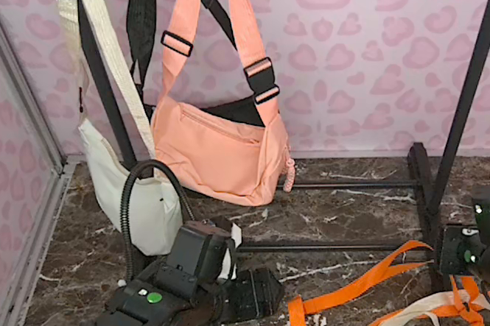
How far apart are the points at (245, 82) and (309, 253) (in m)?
0.397
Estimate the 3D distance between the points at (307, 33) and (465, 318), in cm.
59.1
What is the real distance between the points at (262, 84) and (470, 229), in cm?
35.3
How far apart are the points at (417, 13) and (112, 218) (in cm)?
68.3
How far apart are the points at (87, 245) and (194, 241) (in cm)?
55.0
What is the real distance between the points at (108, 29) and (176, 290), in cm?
35.8
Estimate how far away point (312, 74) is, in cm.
110.9
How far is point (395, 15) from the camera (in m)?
1.018
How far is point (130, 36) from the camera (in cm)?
78.1
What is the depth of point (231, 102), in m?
1.001
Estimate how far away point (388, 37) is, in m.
1.051
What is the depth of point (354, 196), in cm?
115.7
